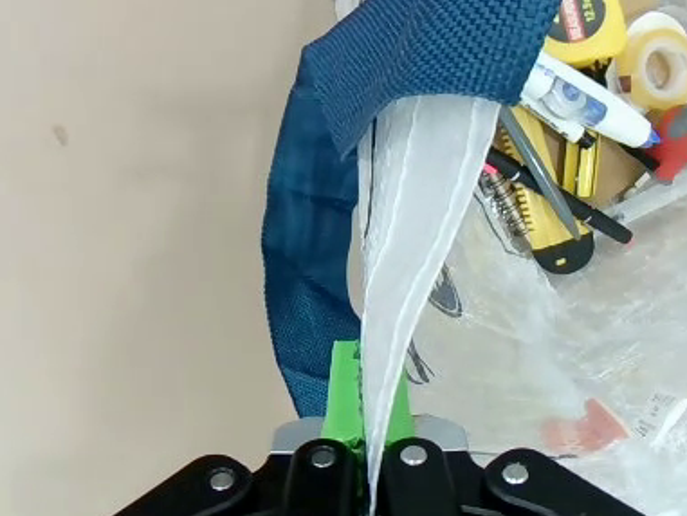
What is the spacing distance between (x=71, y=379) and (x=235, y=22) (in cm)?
24.2

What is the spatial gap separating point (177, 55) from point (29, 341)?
20.3cm

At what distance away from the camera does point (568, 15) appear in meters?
0.299

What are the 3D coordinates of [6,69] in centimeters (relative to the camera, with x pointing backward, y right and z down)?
(-34.7, -20.4, -11.2)

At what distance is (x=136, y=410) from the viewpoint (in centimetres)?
39.5

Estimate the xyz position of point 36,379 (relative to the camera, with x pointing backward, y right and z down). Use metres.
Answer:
(-0.390, -0.199, 0.080)

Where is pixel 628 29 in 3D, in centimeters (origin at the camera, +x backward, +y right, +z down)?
(-32.3, 15.8, -12.5)

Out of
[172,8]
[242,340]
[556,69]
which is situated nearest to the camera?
[556,69]

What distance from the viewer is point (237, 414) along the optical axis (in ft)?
1.297

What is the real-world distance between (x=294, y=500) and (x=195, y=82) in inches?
11.62

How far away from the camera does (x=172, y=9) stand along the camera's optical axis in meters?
0.342

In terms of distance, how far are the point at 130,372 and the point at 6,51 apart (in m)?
0.212

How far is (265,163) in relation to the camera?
362 mm

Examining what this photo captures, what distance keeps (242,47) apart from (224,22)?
0.018 metres

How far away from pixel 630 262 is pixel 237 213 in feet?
0.722

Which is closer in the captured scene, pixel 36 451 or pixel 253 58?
pixel 253 58

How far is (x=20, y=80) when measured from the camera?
0.349 meters

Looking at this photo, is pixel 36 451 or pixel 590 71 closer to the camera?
pixel 590 71

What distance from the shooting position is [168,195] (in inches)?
14.39

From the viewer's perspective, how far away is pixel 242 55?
349 millimetres

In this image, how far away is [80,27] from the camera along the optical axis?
343mm

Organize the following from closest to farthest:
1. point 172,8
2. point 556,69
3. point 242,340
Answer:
point 556,69 < point 172,8 < point 242,340
